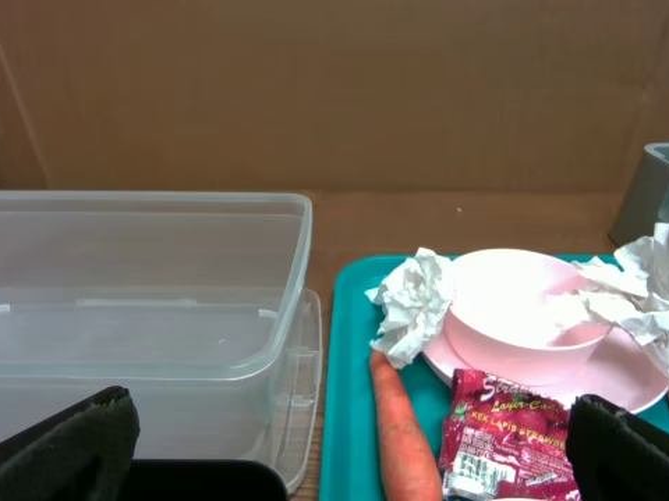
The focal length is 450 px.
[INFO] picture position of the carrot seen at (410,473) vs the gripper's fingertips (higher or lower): lower
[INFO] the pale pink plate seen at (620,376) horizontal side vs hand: right
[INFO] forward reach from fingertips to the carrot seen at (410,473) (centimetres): 8
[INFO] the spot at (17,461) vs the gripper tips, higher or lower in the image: lower
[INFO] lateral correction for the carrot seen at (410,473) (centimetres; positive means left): -3
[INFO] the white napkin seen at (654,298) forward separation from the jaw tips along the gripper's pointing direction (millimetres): 160
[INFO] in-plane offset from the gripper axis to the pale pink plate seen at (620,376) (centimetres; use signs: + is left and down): (-18, 14)
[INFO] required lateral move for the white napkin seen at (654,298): right
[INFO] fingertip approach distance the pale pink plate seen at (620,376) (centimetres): 17
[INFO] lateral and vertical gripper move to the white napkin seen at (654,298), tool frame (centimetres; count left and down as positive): (-18, 7)
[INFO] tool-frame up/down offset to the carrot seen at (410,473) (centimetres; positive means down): 13
